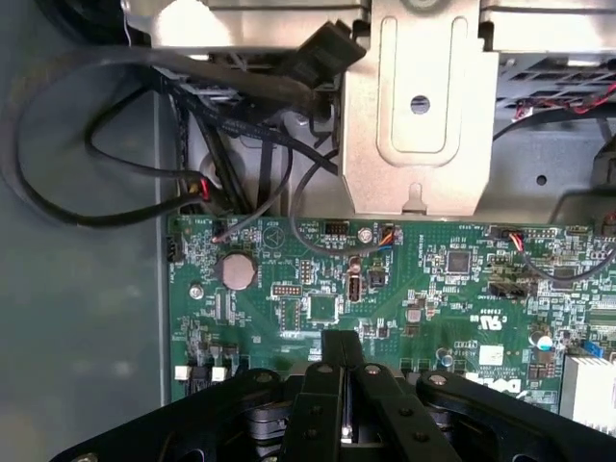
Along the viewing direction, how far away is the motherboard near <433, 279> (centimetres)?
20.8 centimetres
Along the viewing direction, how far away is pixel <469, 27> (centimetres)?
11.5 centimetres
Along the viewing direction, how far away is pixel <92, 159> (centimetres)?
14.7 centimetres
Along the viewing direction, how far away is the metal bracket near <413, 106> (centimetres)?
12.1 centimetres
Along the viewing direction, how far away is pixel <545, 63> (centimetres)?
13.1 centimetres
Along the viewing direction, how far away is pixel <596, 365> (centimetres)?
20.0 centimetres
